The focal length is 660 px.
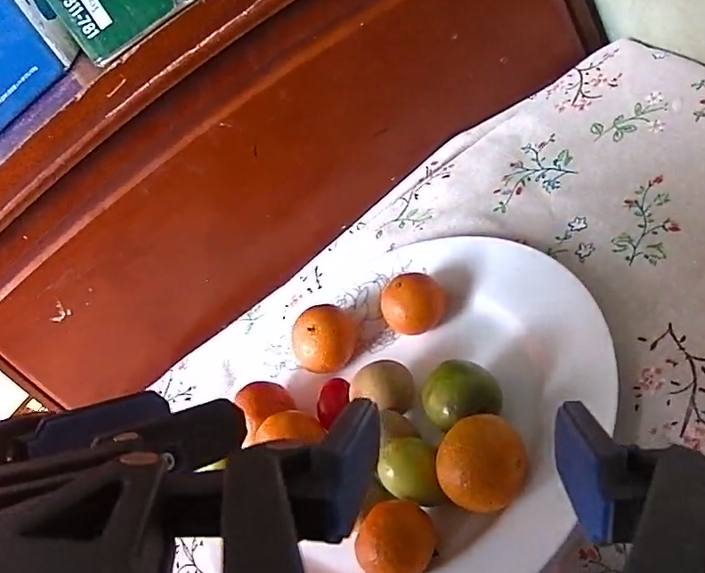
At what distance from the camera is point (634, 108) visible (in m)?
0.32

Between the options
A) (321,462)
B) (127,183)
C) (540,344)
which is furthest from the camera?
(127,183)

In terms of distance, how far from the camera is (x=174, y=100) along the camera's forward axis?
339 millimetres

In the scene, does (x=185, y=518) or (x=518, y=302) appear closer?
(x=185, y=518)

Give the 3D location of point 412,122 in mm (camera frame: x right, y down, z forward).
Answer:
(35, -98, 386)

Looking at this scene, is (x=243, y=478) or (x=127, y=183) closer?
(x=243, y=478)

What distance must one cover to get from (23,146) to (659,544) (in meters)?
0.34

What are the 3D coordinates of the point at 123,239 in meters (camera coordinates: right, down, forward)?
(-0.137, -0.026, 0.376)

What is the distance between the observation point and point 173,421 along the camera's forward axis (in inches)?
7.59

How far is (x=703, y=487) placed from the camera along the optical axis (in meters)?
0.08

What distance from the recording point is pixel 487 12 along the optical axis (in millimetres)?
359

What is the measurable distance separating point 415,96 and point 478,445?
0.23 metres

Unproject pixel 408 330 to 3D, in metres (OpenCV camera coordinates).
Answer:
(0.025, 0.020, 0.305)

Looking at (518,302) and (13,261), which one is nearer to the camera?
(518,302)

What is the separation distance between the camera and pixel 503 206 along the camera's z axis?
0.34 meters

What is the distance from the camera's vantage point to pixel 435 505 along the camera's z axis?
0.782ft

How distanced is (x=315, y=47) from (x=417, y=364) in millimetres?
179

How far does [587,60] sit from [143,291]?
30.9cm

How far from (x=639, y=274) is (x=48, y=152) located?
11.65 inches

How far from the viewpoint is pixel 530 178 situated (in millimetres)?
338

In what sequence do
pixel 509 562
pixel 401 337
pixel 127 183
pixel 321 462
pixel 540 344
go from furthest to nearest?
pixel 127 183 → pixel 401 337 → pixel 540 344 → pixel 509 562 → pixel 321 462

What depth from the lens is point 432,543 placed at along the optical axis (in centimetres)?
22.1

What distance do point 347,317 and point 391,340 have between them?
0.078ft
